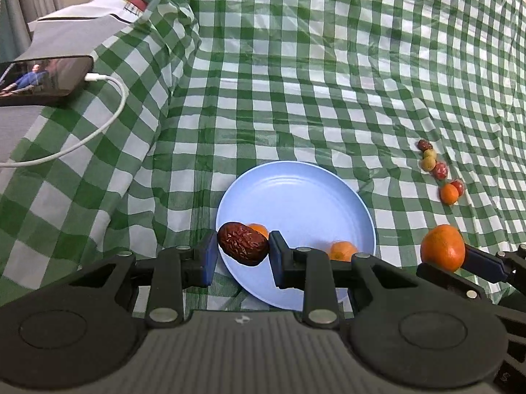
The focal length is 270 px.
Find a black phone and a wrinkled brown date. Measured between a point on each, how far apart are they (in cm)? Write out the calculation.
Black phone: at (37, 81), depth ≈ 21.4 cm
Wrinkled brown date: at (243, 243), depth ≈ 12.9 cm
Gap in the image plane ≈ 25.6 cm
Depth gap = 21.4 - 12.9 = 8.5 cm
Straight-line distance = sqrt(gap in the image plane^2 + depth gap^2) = sqrt(25.6^2 + 8.5^2) = 27.0 cm
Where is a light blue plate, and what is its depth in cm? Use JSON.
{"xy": [298, 199], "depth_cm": 35.4}
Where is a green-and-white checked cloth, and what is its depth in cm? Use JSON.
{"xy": [332, 48], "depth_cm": 53.9}
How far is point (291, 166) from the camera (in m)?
0.371
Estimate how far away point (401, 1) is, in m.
0.479
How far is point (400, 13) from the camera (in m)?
0.497
